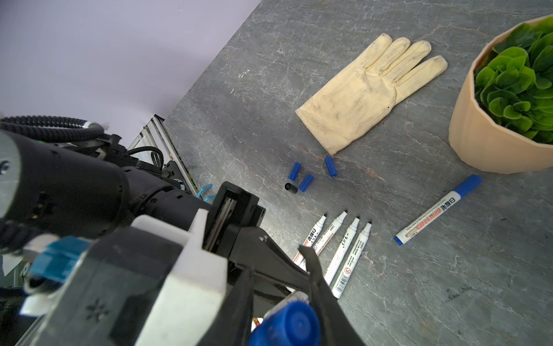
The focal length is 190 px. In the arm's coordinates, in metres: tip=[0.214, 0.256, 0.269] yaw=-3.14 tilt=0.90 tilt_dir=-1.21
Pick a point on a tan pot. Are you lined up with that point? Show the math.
Tan pot: pixel (493, 135)
Going straight down, the gripper lands at: (340, 253)
Offset right in the picture ≈ 0.169 m
Offset up in the picture ≈ 0.107 m
Picture right, in the arm's axes = (cos(yaw), sin(yaw)) = (cos(-3.14), sin(-3.14)) = (-1.000, -0.002)
Picture up, in the arm's axes = (-sin(yaw), cos(yaw)) = (0.002, -1.000)
Move = offset right × picture right + offset up × picture up = 0.169 × (-1.000, -0.002) + 0.107 × (0.002, -1.000) = (-0.169, -0.107) m
Goal = tip + move = (0.214, 0.256) + (-0.169, -0.107) = (0.045, 0.149) m
Distance to move = √((-0.169)² + (-0.107)²) = 0.200 m
Lined up (within 0.02 m)? 0.200 ≥ 0.02, so no
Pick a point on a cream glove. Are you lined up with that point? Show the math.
Cream glove: pixel (368, 96)
Going straight down, the gripper lands at: (340, 253)
Offset right in the picture ≈ 0.076 m
Offset up in the picture ≈ 0.252 m
Picture right, in the arm's axes = (cos(yaw), sin(yaw)) = (cos(-3.14), sin(-3.14)) = (-1.000, -0.002)
Picture up, in the arm's axes = (-sin(yaw), cos(yaw)) = (0.002, -1.000)
Move = offset right × picture right + offset up × picture up = 0.076 × (-1.000, -0.002) + 0.252 × (0.002, -1.000) = (-0.075, -0.252) m
Goal = tip + move = (0.214, 0.256) + (-0.075, -0.252) = (0.139, 0.004) m
Distance to move = √((-0.075)² + (-0.252)²) = 0.263 m
Lined up (within 0.02 m)? 0.263 ≥ 0.02, so no
